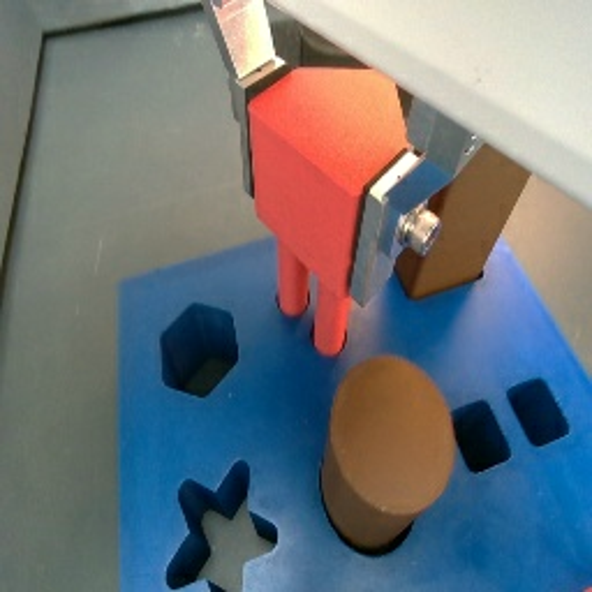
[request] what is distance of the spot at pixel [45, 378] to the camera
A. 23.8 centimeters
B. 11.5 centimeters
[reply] A. 23.8 centimeters
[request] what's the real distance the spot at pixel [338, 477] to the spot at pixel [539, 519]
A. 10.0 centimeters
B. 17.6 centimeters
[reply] A. 10.0 centimeters
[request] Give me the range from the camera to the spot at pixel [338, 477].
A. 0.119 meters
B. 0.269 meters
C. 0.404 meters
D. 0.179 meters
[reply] A. 0.119 meters
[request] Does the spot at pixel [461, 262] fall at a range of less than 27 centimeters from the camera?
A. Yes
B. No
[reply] A. Yes
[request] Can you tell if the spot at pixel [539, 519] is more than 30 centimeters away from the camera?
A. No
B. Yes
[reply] A. No
